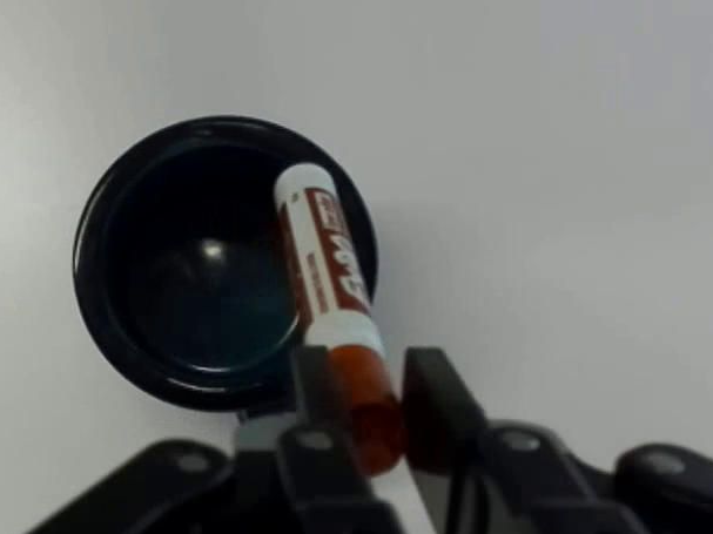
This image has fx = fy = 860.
**Question:** Which lies at a shorter distance from the camera: point 577,161 or the mug seen at 202,271?
**Answer:** The closer one is the mug seen at 202,271.

**Question:** What's the range from the camera to point 304,514?
**Answer:** Depth: 4.0 in.

**Question:** How far away from the viewer does point 536,379 sit?
**Answer:** Close to 15.8 in.

**Question:** Point 664,48 and point 81,268: which of them is farther from the lens?
**Answer:** Probably point 664,48.

**Question:** Guess how far point 396,74 is from the lens.
**Answer:** Maybe 15.9 in.

**Question:** Along the viewing direction, how far away is point 54,506?
**Answer:** Roughly 13.9 in from the viewpoint.

